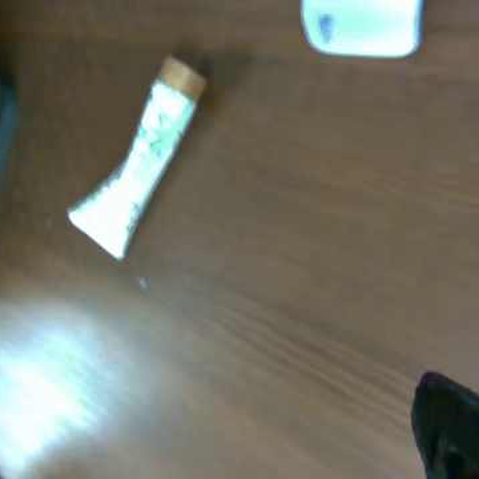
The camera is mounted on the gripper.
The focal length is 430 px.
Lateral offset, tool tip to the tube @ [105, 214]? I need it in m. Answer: My estimate is 0.091 metres left.
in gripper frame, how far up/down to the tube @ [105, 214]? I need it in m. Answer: It's 0.098 metres down in the gripper's frame.
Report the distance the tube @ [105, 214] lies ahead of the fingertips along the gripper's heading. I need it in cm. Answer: Looks like 35.8 centimetres.
